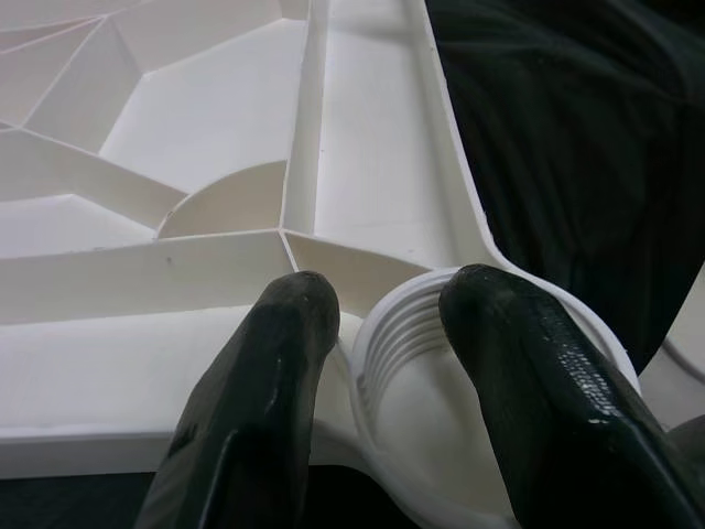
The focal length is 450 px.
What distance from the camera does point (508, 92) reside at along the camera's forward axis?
0.681 ft

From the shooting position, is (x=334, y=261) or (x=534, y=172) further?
(x=534, y=172)

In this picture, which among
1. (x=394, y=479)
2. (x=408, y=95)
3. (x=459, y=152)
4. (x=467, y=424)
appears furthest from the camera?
(x=408, y=95)

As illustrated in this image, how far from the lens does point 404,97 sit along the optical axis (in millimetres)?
209

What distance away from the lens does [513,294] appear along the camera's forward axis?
7.4cm

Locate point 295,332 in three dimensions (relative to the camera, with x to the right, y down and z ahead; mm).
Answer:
(-9, 11, 71)

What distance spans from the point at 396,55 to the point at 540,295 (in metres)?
0.196

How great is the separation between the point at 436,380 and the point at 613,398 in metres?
0.059

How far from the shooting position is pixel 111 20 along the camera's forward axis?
0.797 ft

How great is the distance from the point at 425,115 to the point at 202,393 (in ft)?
0.548

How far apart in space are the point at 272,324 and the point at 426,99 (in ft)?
0.538

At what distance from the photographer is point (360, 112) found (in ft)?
0.672

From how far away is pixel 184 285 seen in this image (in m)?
0.137

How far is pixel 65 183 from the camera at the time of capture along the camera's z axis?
18.7 cm

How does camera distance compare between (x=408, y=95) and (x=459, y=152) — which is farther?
(x=408, y=95)

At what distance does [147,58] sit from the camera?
254mm

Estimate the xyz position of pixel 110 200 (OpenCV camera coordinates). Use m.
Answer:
(-0.100, -0.025, 0.183)

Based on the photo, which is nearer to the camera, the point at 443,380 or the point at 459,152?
the point at 443,380

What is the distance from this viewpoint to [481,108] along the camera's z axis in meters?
0.200

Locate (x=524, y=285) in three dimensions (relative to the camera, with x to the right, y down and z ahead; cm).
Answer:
(2.9, 0.4, 7.7)

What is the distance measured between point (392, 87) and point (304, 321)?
0.169 meters

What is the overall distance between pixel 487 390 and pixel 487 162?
12.2 centimetres

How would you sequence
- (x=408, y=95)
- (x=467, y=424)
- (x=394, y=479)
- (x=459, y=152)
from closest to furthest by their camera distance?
(x=394, y=479) → (x=467, y=424) → (x=459, y=152) → (x=408, y=95)
